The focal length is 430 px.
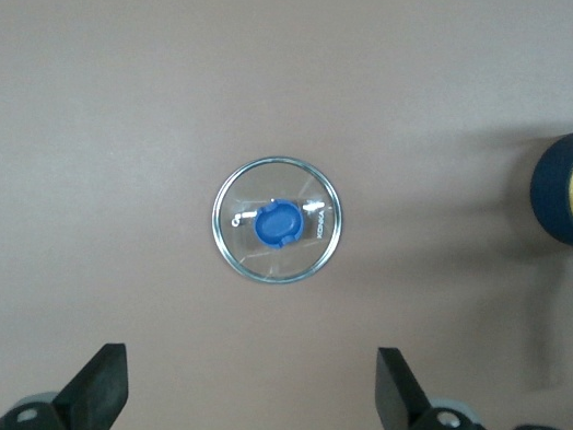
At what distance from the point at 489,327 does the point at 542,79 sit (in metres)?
0.35

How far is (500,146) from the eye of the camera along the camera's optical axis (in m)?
0.58

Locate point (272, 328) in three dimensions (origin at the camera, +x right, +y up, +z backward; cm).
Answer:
(-1.9, -15.8, -58.9)

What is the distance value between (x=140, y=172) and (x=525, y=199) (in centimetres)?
53.0

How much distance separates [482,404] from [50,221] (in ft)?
2.15

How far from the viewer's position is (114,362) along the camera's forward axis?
14.0 centimetres

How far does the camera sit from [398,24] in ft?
1.86

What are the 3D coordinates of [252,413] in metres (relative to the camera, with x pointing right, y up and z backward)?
(-0.049, -0.279, -0.596)

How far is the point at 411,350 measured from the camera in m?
0.60

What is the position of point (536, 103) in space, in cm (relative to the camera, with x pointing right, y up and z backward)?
(34.2, 15.3, -58.1)

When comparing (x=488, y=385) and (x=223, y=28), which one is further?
(x=488, y=385)

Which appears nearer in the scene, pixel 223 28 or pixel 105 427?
pixel 105 427

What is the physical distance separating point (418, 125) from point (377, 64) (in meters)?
0.10

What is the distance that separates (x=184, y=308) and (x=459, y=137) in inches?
17.49

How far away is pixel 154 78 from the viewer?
0.56 metres

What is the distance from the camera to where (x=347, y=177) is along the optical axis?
1.897 feet

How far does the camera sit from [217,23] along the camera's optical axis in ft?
1.83

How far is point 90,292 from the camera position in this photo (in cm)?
57.5

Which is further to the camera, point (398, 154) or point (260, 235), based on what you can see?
point (398, 154)

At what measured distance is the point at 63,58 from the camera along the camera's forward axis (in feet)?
1.81

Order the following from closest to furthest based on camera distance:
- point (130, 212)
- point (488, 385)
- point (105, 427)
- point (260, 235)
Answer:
point (105, 427)
point (260, 235)
point (130, 212)
point (488, 385)

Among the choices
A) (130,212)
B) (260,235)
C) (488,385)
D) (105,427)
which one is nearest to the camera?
(105,427)

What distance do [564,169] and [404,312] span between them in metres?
0.27
